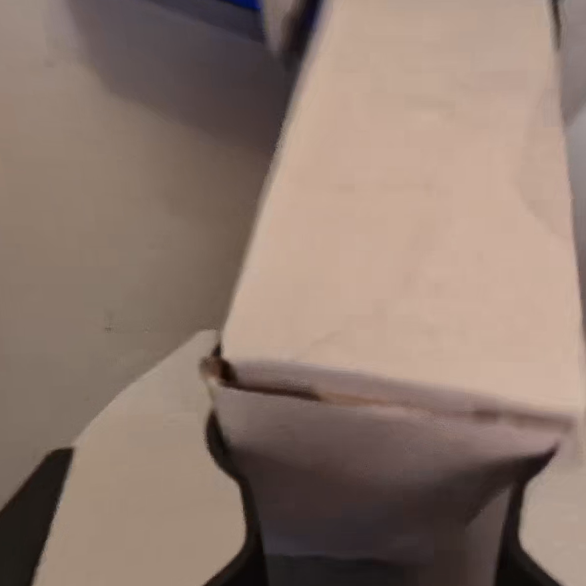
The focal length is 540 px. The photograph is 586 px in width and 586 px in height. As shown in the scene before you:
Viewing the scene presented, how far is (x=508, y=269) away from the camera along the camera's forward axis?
82 millimetres

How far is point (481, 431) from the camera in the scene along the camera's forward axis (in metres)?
0.074

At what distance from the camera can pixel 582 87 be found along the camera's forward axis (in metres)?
0.143

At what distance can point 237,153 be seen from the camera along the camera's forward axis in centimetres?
26.4

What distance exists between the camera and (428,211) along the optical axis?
3.50 inches

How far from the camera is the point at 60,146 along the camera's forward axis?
26.7cm

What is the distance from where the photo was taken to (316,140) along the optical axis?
0.325ft
